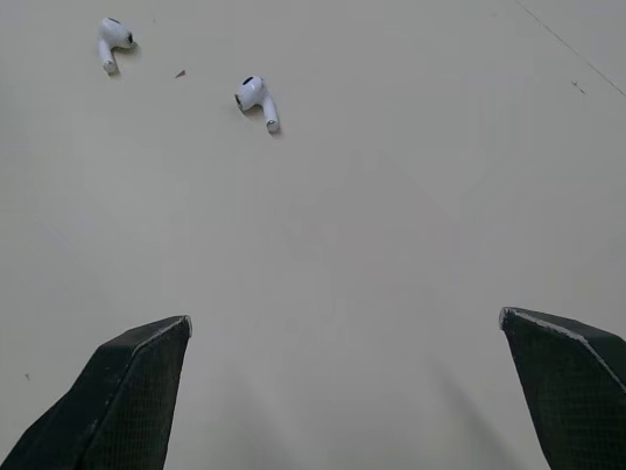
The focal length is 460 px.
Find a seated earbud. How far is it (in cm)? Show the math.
Position in the image: (114, 35)
Edge pixels: (100, 58), (122, 25)
Size in the image = √((122 − 100)² + (58 − 25)²) = 40 px
Real size ≈ 2.0 cm
Depth = focal length × real size / size in the image = 460 × 2.0 / 40 = 23.0 cm
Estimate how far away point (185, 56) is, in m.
0.23
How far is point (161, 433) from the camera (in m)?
0.08
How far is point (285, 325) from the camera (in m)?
0.17
